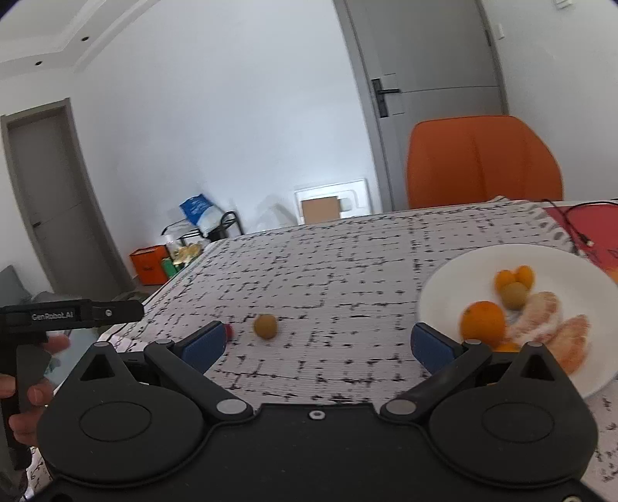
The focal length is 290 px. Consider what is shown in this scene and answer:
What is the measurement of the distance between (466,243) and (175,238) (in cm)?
209.3

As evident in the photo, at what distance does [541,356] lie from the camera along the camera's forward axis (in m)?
0.06

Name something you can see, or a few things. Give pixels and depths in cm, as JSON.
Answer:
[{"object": "round white ceramic plate", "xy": [456, 270], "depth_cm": 26.9}]

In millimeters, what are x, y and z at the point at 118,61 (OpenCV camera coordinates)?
(-1691, -1641, 1574)

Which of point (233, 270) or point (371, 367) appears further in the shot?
point (233, 270)

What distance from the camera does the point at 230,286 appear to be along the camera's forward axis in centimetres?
42.1

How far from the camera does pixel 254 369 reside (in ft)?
0.86

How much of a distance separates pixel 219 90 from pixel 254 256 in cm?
164.7

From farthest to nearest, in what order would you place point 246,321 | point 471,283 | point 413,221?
1. point 413,221
2. point 246,321
3. point 471,283

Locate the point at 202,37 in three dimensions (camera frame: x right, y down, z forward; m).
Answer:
(-0.787, -1.490, 1.430)

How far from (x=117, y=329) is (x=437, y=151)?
2.655 feet

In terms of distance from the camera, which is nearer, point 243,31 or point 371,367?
point 371,367

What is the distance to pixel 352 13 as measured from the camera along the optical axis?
1.22m

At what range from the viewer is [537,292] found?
23.0 centimetres

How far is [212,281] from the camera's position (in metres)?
0.46

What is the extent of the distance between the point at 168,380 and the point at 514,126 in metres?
0.92

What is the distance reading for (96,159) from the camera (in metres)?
2.06

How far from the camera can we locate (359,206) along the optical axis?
5.774ft
